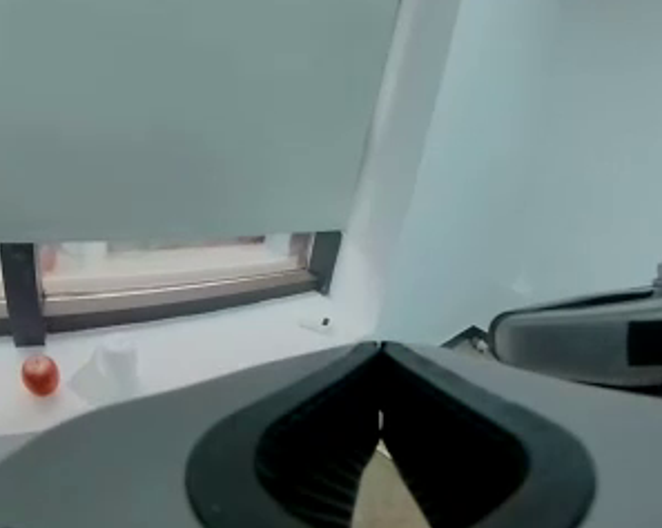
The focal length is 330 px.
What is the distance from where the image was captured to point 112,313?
868 mm

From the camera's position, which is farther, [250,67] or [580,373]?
[250,67]

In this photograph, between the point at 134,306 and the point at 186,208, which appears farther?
the point at 134,306

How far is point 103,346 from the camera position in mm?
681

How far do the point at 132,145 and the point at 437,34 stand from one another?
2.818 feet

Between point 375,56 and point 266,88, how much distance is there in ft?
1.255

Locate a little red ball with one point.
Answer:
[41, 377]

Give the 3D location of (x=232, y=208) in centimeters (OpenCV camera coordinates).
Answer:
(-25.1, -13.5, 84.7)

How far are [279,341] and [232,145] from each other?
567 millimetres

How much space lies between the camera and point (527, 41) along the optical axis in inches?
40.84

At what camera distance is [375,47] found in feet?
2.841

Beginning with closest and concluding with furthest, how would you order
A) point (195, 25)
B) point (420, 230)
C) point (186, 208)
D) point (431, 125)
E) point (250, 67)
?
point (195, 25) → point (250, 67) → point (186, 208) → point (431, 125) → point (420, 230)

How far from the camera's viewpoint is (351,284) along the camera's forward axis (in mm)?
1202

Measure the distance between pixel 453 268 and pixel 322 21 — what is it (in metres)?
1.058

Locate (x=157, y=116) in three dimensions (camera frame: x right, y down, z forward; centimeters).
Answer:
(-37.3, -28.8, 63.2)

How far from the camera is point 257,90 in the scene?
731 millimetres

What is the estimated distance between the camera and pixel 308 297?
1277mm

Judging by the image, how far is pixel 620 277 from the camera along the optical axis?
4.480 feet
